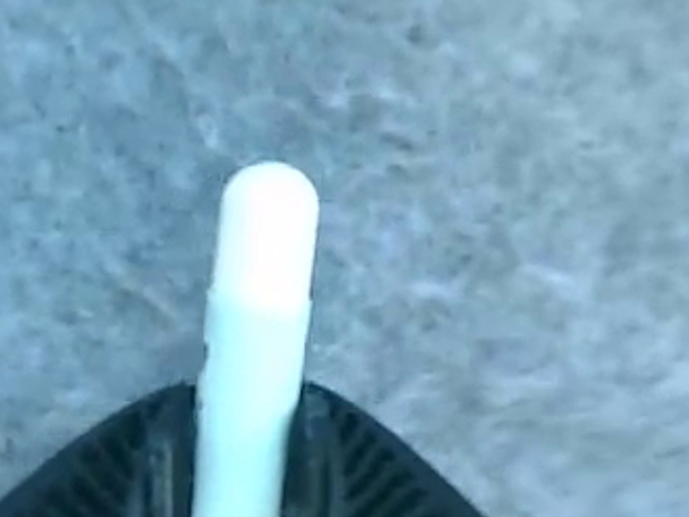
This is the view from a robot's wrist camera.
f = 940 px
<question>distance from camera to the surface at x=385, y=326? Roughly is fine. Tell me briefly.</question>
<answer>I'd estimate 5 inches.</answer>
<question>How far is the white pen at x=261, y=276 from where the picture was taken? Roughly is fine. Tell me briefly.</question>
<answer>About 5 inches from the camera.</answer>
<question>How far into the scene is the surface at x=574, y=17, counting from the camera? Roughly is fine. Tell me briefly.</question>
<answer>Maybe 5 inches.</answer>
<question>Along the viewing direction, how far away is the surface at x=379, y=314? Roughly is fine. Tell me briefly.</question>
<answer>Roughly 5 inches.</answer>
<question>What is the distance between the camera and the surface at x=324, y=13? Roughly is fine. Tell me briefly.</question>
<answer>5 inches from the camera.</answer>
